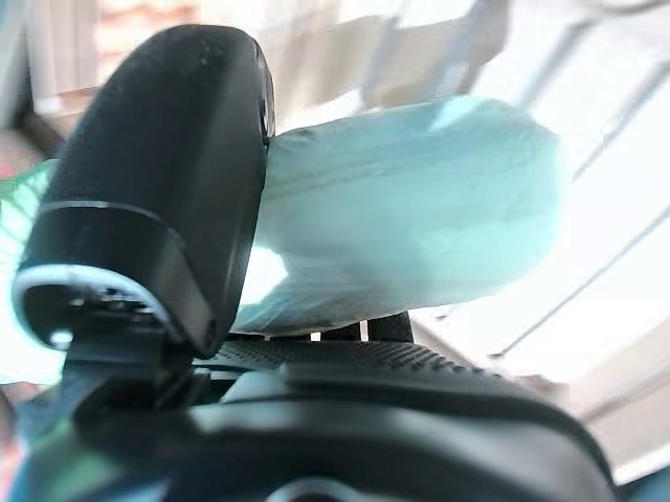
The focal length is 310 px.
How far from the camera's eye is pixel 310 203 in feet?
0.283

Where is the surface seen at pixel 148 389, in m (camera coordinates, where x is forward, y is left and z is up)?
(0.052, 0.026, -0.023)

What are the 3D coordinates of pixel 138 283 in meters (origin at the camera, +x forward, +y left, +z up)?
(0.048, 0.026, -0.005)

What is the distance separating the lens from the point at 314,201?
86 millimetres

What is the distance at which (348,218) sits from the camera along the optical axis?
0.087m

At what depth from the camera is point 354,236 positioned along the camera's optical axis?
0.087m

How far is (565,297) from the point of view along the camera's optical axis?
0.318 metres

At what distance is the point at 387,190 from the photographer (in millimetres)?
87

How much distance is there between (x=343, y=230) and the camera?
0.285 feet

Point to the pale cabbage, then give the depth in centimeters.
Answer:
[408, 209], 8.7 centimeters

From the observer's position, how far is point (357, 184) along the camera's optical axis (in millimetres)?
87
